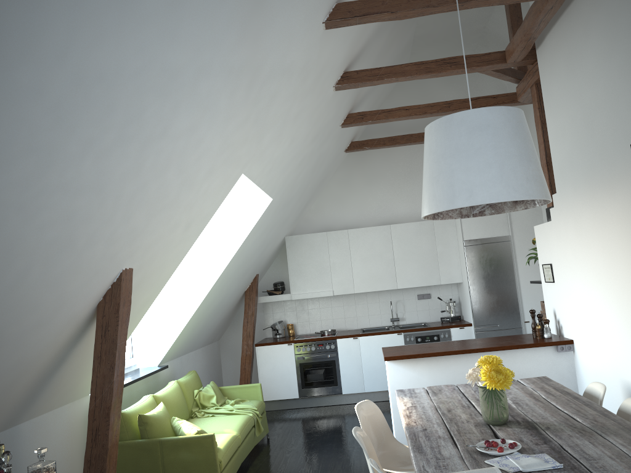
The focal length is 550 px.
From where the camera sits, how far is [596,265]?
165 inches

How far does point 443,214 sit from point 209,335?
15.8 feet

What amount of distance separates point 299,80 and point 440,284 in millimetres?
4248

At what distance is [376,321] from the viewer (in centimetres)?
805

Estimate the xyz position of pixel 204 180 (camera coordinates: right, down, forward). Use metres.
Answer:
(-0.76, -0.39, 3.76)

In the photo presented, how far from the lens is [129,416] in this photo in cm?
425

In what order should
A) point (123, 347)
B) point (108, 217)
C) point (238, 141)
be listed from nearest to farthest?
point (108, 217) < point (123, 347) < point (238, 141)

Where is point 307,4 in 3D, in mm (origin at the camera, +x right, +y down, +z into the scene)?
(-49, -1480, 3486)

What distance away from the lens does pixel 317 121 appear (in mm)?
5478

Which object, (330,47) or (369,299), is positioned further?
(369,299)

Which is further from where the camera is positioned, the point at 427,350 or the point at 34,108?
the point at 427,350

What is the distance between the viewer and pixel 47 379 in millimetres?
3440

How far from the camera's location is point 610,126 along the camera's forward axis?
3.72 meters

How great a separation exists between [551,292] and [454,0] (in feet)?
9.66

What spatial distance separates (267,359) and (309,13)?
498 centimetres

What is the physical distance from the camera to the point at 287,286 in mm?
8213

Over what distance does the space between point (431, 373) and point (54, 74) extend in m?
4.09

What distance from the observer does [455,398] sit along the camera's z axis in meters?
3.69

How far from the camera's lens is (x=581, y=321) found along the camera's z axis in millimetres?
4620

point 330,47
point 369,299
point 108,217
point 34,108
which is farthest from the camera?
point 369,299

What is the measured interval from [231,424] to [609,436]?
3.35 meters

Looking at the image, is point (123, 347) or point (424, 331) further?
point (424, 331)

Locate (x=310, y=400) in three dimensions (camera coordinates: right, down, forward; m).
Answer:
(-0.06, 2.21, 7.37)
